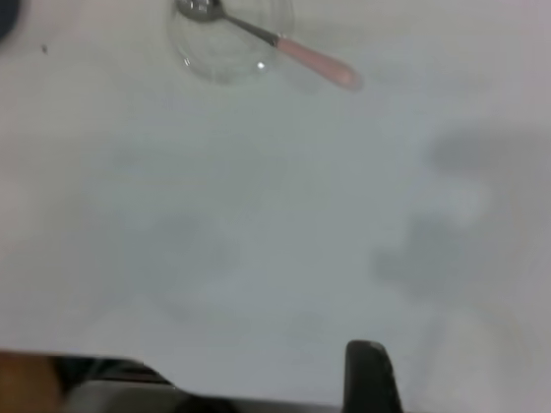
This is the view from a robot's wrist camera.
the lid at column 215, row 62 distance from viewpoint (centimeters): 43.1
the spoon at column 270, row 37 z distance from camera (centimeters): 42.3
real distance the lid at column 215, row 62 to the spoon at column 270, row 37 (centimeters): 4.2
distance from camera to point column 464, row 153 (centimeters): 40.9
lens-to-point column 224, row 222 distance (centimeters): 44.2
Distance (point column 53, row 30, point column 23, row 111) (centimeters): 6.5
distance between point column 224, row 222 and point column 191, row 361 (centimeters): 11.1
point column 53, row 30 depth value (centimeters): 45.0
